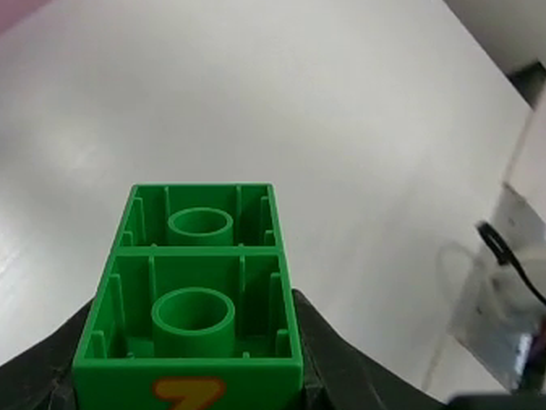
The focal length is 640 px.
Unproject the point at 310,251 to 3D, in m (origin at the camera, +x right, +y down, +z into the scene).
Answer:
(0.029, 0.037, 0.508)

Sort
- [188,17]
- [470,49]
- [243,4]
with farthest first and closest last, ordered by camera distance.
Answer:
1. [470,49]
2. [243,4]
3. [188,17]

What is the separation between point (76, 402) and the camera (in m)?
0.089

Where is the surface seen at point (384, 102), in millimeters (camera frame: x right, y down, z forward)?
(106, -98, 618)

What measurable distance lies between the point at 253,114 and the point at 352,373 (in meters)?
0.437

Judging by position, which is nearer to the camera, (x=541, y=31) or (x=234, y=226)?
(x=234, y=226)

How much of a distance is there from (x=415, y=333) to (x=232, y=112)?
0.244 m

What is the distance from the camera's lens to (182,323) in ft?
0.365

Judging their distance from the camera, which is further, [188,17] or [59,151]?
[188,17]

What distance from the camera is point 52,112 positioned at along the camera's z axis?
1.361ft

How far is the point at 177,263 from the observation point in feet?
0.376

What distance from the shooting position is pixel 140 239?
0.136 meters

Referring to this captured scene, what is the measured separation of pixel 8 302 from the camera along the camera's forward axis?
363 millimetres

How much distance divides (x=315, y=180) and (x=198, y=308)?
428 mm

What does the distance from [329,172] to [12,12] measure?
0.917ft

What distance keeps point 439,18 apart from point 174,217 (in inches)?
25.71

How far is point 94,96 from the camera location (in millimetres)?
436

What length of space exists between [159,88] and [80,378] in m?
0.402

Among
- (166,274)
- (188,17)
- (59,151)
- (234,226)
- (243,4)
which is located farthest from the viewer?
(243,4)

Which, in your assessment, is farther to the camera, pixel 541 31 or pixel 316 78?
pixel 541 31

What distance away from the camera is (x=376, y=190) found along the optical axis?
0.574 meters

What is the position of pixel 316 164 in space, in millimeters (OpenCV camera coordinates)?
(36, -34, 541)

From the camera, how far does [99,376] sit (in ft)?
0.290
